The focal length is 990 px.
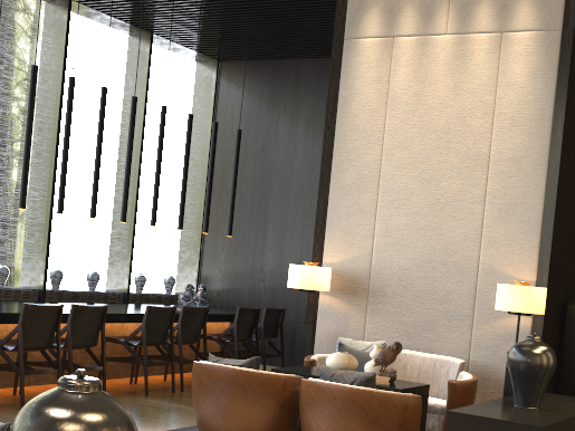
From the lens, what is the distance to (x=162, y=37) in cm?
1216

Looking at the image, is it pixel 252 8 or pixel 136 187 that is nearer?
pixel 252 8

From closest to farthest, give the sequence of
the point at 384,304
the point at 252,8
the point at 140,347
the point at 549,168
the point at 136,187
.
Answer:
the point at 549,168, the point at 384,304, the point at 140,347, the point at 252,8, the point at 136,187

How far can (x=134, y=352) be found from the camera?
8.95 metres

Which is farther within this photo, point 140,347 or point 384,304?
point 140,347

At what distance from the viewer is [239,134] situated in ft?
38.3

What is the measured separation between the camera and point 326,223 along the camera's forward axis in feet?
29.6

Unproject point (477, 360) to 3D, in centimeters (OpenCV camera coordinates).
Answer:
(157, 120, 825)

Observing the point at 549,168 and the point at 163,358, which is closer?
the point at 549,168

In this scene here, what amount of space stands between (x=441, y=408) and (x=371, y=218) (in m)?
1.94

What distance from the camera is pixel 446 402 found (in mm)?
7803

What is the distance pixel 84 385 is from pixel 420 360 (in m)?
6.21

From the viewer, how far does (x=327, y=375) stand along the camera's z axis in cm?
622

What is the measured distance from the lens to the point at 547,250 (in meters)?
8.05

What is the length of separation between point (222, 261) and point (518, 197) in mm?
5604

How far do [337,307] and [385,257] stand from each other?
64cm

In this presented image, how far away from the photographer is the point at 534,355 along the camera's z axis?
21.1 feet

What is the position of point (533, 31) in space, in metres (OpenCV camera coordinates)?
(1.98, -1.48, 8.30)

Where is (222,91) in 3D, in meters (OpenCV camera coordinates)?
(-0.87, -1.65, 13.28)

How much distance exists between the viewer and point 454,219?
8.45m

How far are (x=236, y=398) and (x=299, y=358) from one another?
227cm

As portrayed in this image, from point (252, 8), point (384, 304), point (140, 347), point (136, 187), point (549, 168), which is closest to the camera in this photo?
point (549, 168)

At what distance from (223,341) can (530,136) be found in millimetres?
4015
